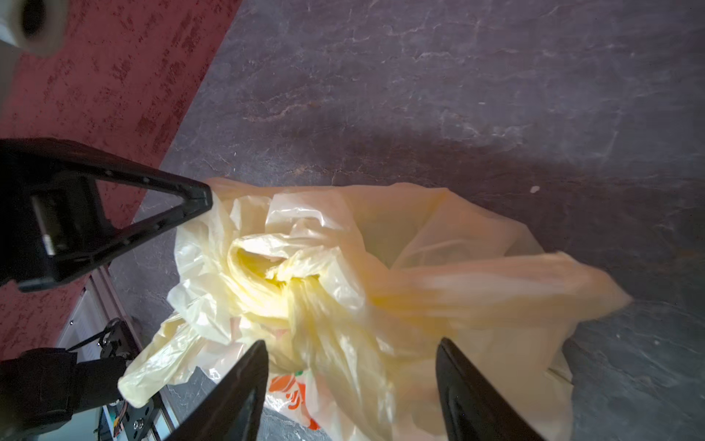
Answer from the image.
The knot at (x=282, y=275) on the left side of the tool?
Yes.
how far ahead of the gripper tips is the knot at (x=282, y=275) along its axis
Still 42 mm.
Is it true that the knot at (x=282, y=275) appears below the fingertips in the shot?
No.
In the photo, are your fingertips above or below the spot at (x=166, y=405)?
The fingertips appear above the spot at (x=166, y=405) in the photo.
